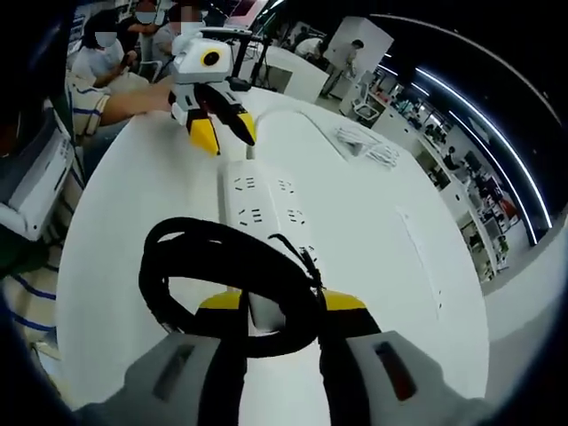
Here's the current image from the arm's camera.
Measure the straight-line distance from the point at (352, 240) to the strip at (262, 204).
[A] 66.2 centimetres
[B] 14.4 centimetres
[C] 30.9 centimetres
B
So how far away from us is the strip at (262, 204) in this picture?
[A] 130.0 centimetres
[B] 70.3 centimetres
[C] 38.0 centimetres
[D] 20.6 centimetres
D
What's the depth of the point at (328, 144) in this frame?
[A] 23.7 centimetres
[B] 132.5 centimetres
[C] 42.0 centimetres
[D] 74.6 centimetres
C
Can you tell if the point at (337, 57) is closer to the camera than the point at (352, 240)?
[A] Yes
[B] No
B
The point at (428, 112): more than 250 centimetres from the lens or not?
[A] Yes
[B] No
A
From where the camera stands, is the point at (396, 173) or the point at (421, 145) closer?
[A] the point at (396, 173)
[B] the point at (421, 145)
A
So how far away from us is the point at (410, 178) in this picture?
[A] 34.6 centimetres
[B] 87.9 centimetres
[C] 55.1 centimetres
C
